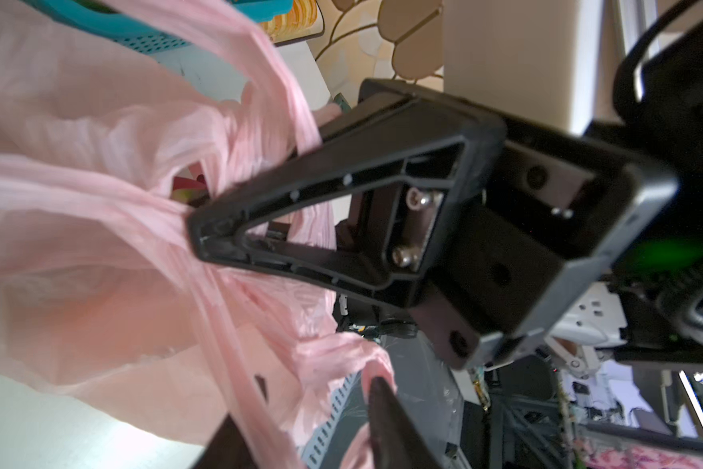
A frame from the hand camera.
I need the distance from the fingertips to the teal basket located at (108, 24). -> 0.219 metres
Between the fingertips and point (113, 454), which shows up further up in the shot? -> the fingertips
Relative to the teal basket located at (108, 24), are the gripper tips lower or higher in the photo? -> lower
